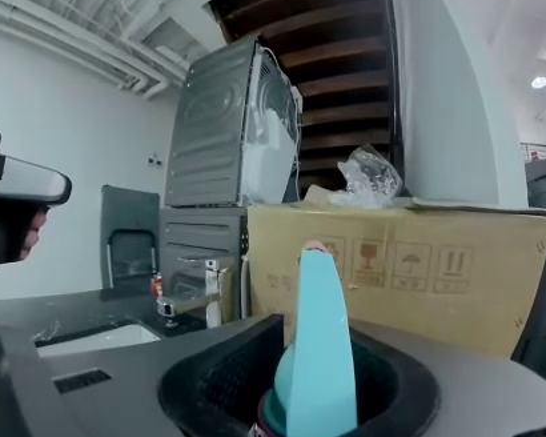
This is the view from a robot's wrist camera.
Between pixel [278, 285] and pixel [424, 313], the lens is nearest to pixel [424, 313].
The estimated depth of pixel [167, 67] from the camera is 163.4 centimeters.
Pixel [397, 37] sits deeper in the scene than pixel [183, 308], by 81.3 centimeters.
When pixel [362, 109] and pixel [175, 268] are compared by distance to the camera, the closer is pixel [175, 268].
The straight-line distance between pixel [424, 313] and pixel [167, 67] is 249.1 centimeters.
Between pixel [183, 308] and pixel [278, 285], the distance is 16.5 centimeters.
